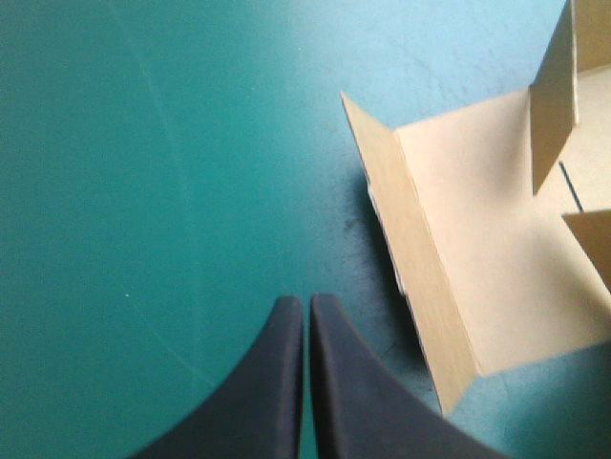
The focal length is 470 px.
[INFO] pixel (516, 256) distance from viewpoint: 322 mm
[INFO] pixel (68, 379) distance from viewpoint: 339 mm
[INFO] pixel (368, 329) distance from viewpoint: 326 mm
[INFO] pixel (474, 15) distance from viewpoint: 370 mm
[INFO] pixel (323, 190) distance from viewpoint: 351 mm
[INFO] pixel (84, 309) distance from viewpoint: 349 mm
